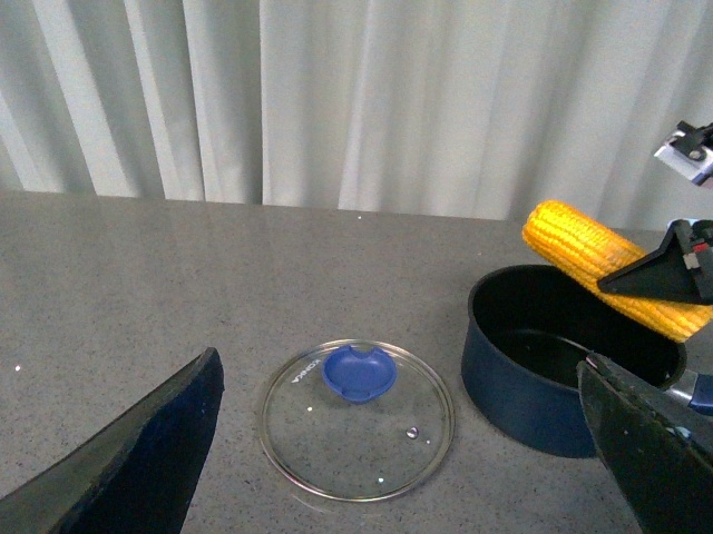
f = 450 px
**Question:** How far away from the viewer does the lid at (358, 429) sit (mm)? No need to be exact. Tell me briefly.
**Answer:** The lid at (358, 429) is at a depth of 374 mm.

**Question:** How much is the distance from the spot at pixel (29, 404) to the lid at (358, 429) (mm)? No need to be exact. Use a full sentence.
**Answer:** The vector from the spot at pixel (29, 404) to the lid at (358, 429) has a length of 294 mm.

**Question:** Depth check: which is nearer the camera, the spot at pixel (173, 462) or the spot at pixel (670, 127)? Use a full sentence.
**Answer:** Of the two, the spot at pixel (173, 462) and the spot at pixel (670, 127), the one nearest the camera is the spot at pixel (173, 462).

**Question:** Checking: how far is the spot at pixel (518, 216) from the spot at pixel (173, 462) (mm)? No need to be exact. Use a full sentence.
**Answer:** Going straight from the spot at pixel (518, 216) to the spot at pixel (173, 462) covers 752 mm.

**Question:** What's the distance between the spot at pixel (686, 487) and the spot at pixel (670, 127) (mm)? No need to be exact. Use a full sentence.
**Answer:** In the real scene, the spot at pixel (686, 487) and the spot at pixel (670, 127) are separated by 753 mm, point to point.

**Question:** depth of the spot at pixel (592, 172)
[mm] No need to be exact. Use a full sentence.
**Answer:** The spot at pixel (592, 172) appears at a camera distance of 674 mm.

**Question:** Which one's nearer, the spot at pixel (45, 248) or the spot at pixel (29, 404)? Use a full sentence.
**Answer:** Between the spot at pixel (45, 248) and the spot at pixel (29, 404), the one that comes first in depth is the spot at pixel (29, 404).

**Question:** depth check: the spot at pixel (518, 216) vs the spot at pixel (686, 487), which is farther
Use a full sentence.
**Answer:** Of the spot at pixel (518, 216) and the spot at pixel (686, 487), the one sitting further away is the spot at pixel (518, 216).

